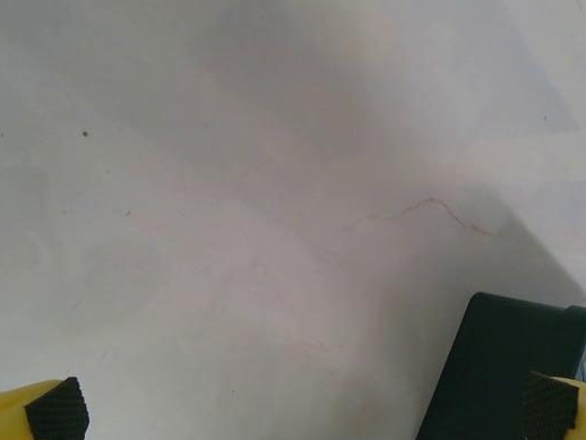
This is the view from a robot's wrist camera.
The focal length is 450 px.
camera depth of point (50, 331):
6.3 inches
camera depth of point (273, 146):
8.2 inches
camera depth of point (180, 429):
7.4 inches
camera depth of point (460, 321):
11.4 inches
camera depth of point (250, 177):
8.0 inches
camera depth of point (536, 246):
13.3 inches
